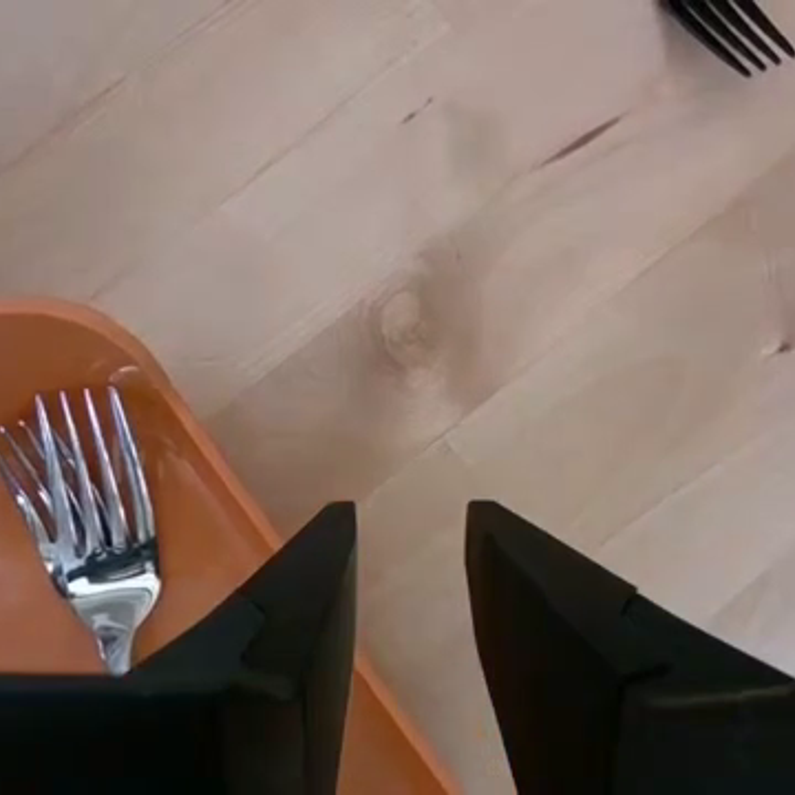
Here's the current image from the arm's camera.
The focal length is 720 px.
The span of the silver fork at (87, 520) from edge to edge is 34 millimetres.
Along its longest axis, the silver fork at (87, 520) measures 68 millimetres.
